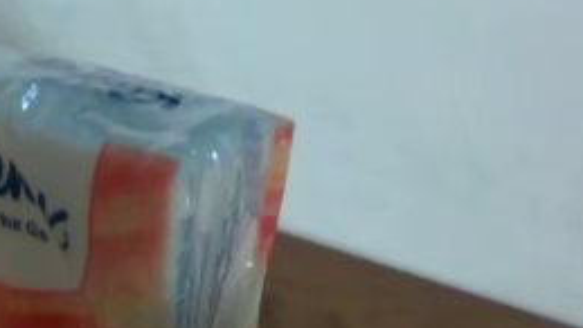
[request] What distance separates point (124, 187) from the camera? Answer in cm. Answer in JSON.
[reply] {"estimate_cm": 7.9}
[request] Where along the depth axis is point (187, 288), counting from the camera? Answer in cm. Answer in JSON.
[reply] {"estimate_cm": 8.7}
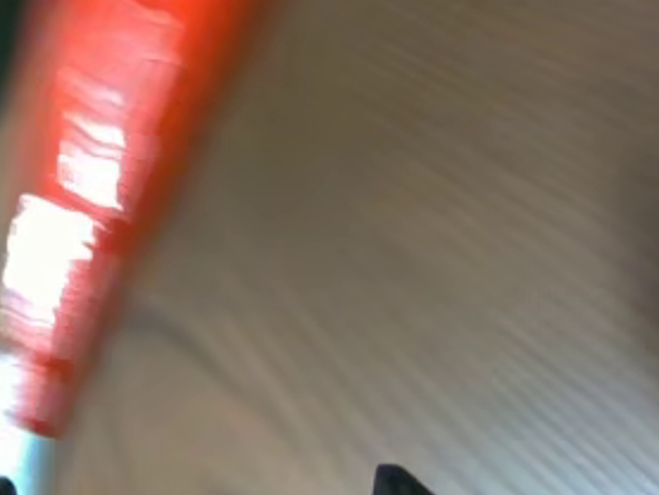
[request] What distance separates point (117, 360) from the camera? Answer in cm. Answer in JSON.
[reply] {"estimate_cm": 31.0}
[request] Where along the depth axis is point (560, 210), counting from the camera? Answer in cm. Answer in JSON.
[reply] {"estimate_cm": 20.0}
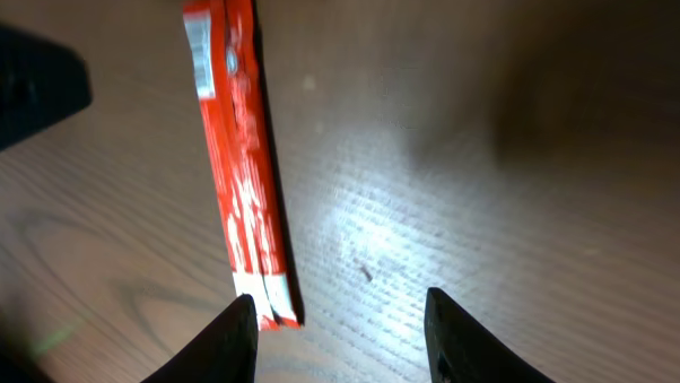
[request] What distance separates point (557, 136) from the camera? Answer in cm. Answer in JSON.
[reply] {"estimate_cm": 11.7}
[request] Where along the depth axis is point (101, 164), counting from the camera? Answer in cm. Answer in JSON.
[reply] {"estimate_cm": 21.0}
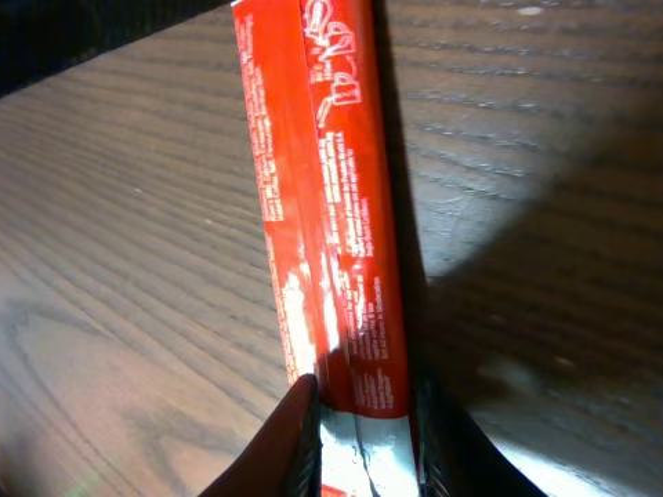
[request] What distance separates point (637, 453) from the camera? Answer in cm. Answer in JSON.
[reply] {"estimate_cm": 7.3}
[request] Where along the depth axis is point (238, 108), counting from the camera? Answer in cm. Answer in JSON.
[reply] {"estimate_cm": 10.6}
